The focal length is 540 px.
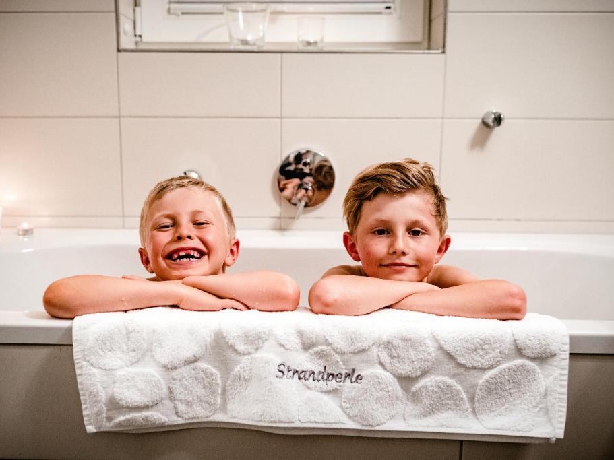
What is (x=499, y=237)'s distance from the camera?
1.58 m

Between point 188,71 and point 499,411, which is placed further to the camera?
point 188,71

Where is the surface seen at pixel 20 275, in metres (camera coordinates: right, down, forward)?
(-0.78, 0.12, 1.44)

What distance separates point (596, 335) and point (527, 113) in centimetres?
92

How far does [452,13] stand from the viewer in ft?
5.02

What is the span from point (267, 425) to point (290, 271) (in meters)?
0.71

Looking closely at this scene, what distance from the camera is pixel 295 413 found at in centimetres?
82

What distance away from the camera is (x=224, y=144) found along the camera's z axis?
1.58 meters

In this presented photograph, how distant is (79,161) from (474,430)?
131 centimetres

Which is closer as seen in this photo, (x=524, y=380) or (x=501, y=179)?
(x=524, y=380)

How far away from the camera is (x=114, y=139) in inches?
62.1

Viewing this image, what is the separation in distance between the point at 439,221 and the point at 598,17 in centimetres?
92

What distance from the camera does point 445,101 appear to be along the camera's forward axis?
61.6 inches

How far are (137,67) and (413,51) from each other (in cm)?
79

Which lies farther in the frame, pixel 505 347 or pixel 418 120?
pixel 418 120

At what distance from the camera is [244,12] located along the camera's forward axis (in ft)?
5.02

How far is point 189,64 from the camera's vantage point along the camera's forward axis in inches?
60.6

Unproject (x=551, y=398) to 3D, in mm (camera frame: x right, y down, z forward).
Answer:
(366, 252, 819)

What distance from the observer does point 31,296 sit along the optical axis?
1443 millimetres

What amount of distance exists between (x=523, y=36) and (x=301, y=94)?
64 centimetres

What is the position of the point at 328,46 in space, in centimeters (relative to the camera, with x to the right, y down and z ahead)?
(7, -59, 173)
